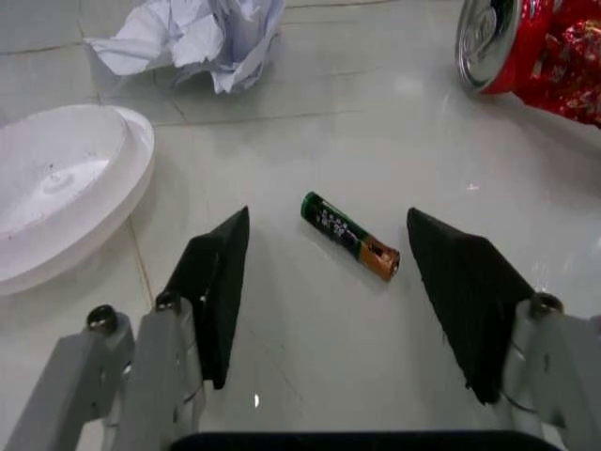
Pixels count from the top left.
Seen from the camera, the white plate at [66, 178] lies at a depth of 5.9 inches.
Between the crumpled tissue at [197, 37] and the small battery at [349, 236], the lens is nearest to the small battery.
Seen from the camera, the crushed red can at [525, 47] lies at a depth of 6.0 inches.
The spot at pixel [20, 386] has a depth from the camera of 4.1 inches.
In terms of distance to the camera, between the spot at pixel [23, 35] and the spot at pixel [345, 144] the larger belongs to the spot at pixel [23, 35].
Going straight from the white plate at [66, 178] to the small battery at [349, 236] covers 5.6 inches.
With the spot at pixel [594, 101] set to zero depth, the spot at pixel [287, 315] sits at -1.0 inches.
